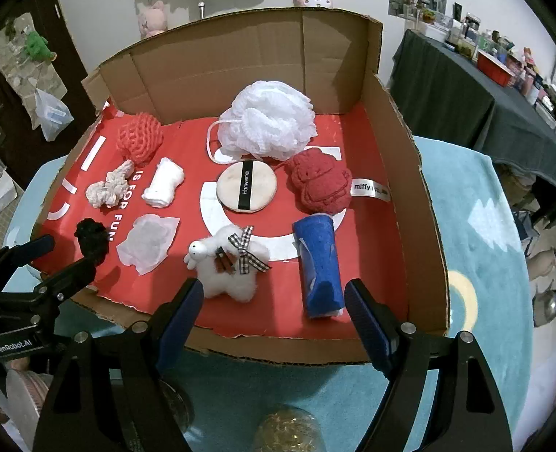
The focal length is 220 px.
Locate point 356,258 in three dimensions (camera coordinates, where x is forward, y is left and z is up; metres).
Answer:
(0.164, -0.061, -0.025)

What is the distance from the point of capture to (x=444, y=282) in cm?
8.2

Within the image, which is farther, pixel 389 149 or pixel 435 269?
pixel 389 149

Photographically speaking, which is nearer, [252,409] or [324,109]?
[252,409]

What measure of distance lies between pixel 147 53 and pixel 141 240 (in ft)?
0.734

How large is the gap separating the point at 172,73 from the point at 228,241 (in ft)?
0.731

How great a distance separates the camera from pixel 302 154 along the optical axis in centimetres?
19.0

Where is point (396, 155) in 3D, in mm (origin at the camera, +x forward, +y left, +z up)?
(143, -88, 51)

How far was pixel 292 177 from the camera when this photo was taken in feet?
0.612

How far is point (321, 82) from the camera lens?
0.213 m

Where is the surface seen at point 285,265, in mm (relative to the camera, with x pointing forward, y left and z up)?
(166, -6, -30)

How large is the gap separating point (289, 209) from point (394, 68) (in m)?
1.118

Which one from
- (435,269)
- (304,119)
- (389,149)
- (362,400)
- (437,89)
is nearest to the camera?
(435,269)

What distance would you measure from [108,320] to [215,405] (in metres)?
0.097

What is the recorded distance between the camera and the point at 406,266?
0.124 meters

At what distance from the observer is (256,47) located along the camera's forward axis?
18.2cm

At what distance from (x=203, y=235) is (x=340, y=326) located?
0.129 m

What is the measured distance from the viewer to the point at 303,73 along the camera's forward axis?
207mm

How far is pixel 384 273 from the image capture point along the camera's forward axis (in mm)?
145

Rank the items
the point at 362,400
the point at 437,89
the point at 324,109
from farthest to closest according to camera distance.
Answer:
the point at 437,89 → the point at 324,109 → the point at 362,400

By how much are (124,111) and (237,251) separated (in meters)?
0.292

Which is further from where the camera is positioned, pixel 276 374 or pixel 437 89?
pixel 437 89

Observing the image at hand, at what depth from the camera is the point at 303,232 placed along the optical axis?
0.165 metres
